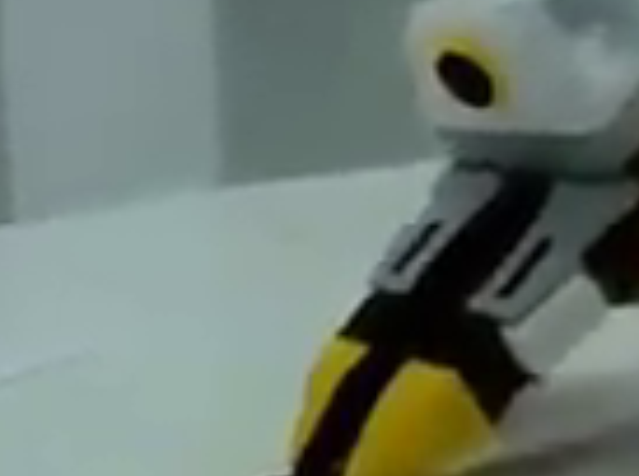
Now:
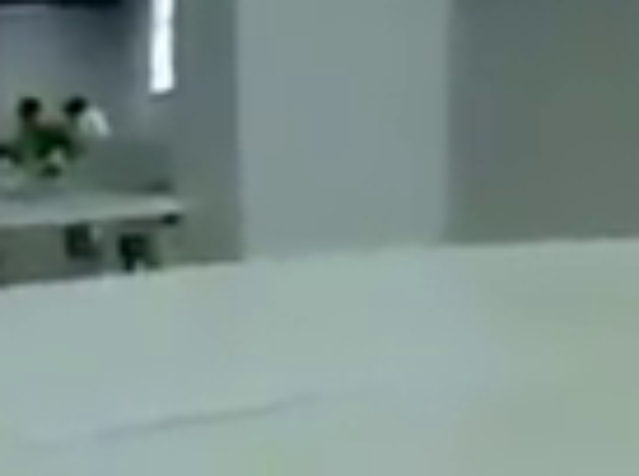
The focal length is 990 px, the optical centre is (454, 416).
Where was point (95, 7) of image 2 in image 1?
out of view
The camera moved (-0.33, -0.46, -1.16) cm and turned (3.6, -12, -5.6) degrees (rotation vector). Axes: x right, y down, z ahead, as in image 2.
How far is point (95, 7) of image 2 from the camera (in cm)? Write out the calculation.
Match in image 1: out of view, so can't triangulate
Depth ≈ 510.9 cm
